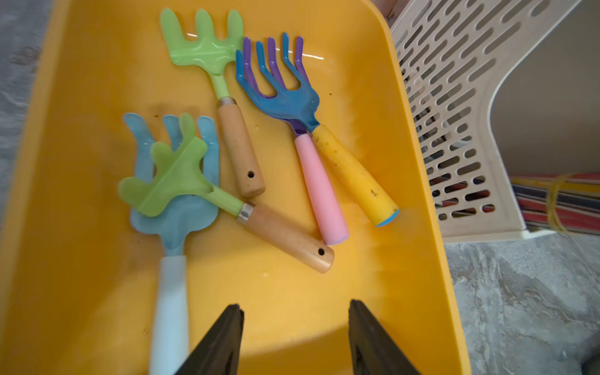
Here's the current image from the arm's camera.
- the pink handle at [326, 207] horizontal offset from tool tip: Right by 27 millimeters.
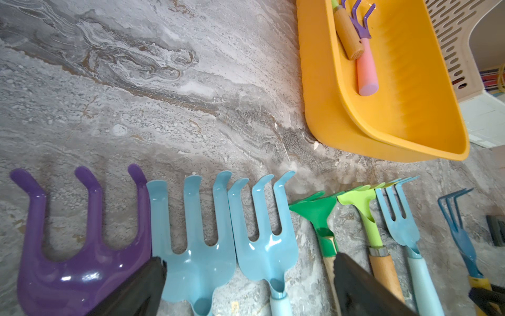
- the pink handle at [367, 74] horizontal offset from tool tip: Right by 181 millimeters.
